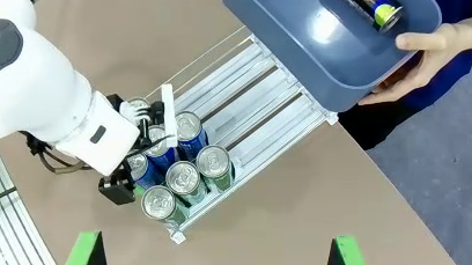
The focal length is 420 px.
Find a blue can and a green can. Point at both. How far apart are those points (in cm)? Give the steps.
Blue can: at (191, 134), depth: about 64.4 cm
Green can: at (214, 163), depth: about 62.9 cm
Difference across the image: about 5.6 cm
Depth difference = 64.4 - 62.9 = 1.5 cm
Total distance = sqrt(difference across the image^2 + depth difference^2) = sqrt(5.6^2 + 1.5^2) = 5.8 cm
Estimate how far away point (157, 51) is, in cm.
87.0
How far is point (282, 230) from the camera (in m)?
0.719
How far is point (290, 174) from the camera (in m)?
0.751
